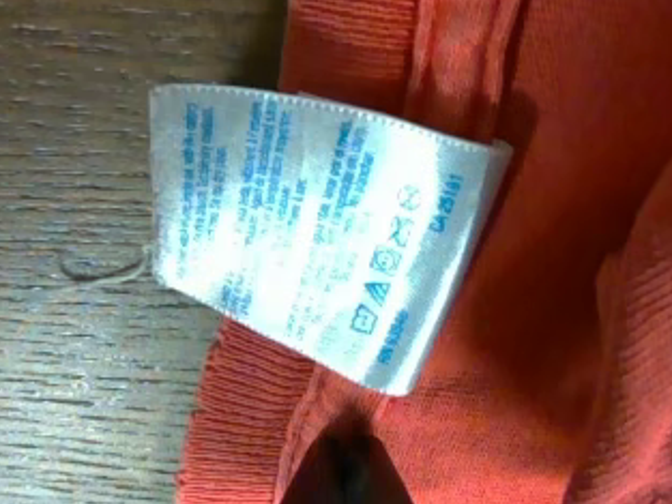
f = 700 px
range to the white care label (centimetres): 7.9
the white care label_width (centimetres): 3.8
